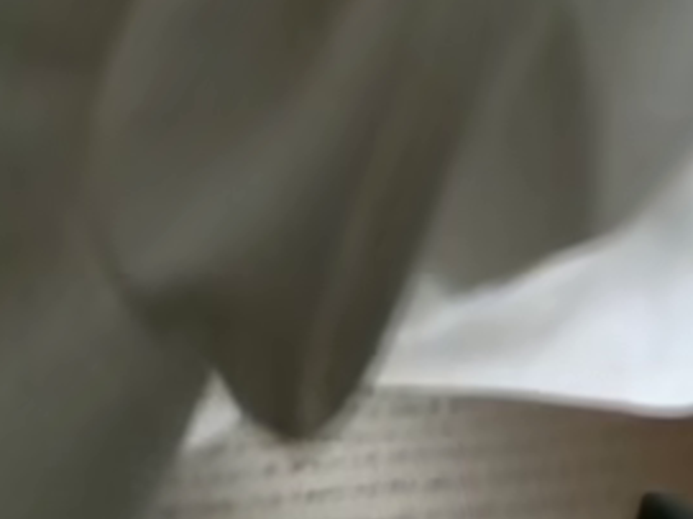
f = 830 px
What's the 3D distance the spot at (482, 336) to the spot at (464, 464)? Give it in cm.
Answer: It's about 4.9 centimetres.
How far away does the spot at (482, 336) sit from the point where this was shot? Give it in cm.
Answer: Approximately 12.9 centimetres.
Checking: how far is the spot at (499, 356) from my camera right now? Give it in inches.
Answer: Somewhere near 5.2 inches.
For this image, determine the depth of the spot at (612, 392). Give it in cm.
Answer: Maybe 14.1 centimetres.
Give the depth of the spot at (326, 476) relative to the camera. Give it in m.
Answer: Approximately 0.164 metres.
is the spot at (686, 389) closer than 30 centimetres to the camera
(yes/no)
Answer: Yes.
